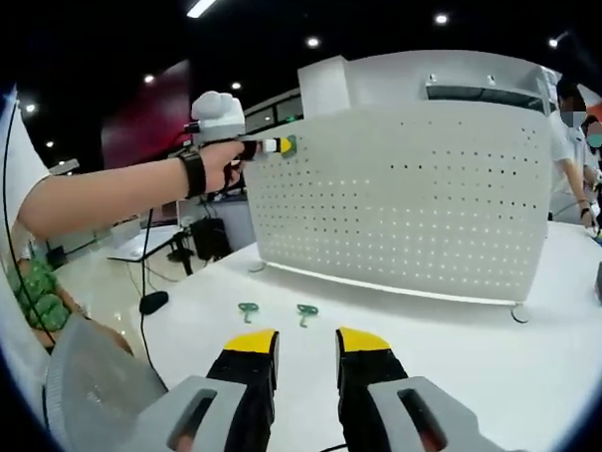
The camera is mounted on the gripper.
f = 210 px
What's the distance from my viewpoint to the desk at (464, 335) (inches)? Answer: 9.2 inches.
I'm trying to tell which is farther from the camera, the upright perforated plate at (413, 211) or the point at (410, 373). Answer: The upright perforated plate at (413, 211).
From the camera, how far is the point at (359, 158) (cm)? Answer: 36.6 centimeters.
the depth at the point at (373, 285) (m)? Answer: 0.431 meters.
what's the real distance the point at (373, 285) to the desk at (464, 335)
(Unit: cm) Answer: 23.1 centimeters.
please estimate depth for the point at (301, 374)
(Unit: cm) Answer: 24.7 centimeters.
